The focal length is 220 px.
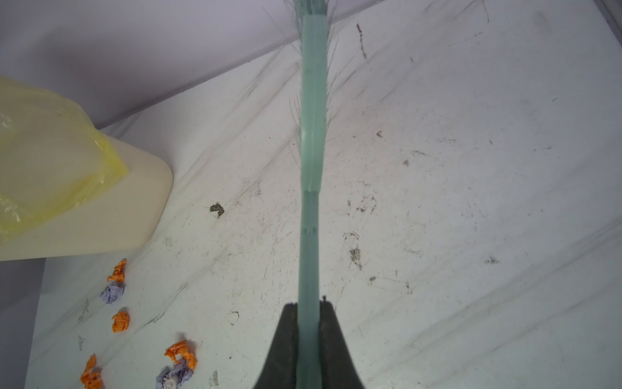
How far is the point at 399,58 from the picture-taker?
13.65 inches

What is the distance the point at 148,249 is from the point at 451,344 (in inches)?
20.45

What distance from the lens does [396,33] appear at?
0.356m

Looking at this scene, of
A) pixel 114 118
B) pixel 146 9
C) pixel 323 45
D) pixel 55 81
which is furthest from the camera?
pixel 114 118

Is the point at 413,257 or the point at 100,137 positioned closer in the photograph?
the point at 413,257

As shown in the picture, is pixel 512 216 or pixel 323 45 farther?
pixel 512 216

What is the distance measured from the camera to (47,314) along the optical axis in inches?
19.71

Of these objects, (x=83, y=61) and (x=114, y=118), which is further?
(x=114, y=118)

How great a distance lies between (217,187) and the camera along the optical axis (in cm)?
41.2

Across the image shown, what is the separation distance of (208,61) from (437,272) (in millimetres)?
549

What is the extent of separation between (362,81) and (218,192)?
1.014 feet

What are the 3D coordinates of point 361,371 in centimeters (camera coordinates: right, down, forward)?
(6.3, 20.8, 28.8)

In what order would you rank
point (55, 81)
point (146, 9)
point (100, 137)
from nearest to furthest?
point (100, 137) < point (146, 9) < point (55, 81)

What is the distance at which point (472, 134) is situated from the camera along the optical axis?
0.974ft

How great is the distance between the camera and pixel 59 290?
1.652 feet

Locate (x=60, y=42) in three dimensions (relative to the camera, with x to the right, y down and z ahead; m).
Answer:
(-0.454, -0.258, 0.384)

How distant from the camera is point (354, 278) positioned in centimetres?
31.1

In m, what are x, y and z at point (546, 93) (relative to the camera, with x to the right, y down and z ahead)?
(0.291, -0.118, 0.280)

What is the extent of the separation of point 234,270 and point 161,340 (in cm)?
18.0

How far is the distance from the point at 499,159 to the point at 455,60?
0.147 meters

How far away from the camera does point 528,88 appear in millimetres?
286

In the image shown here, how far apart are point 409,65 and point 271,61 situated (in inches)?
9.91

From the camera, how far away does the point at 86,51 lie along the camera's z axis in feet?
1.332
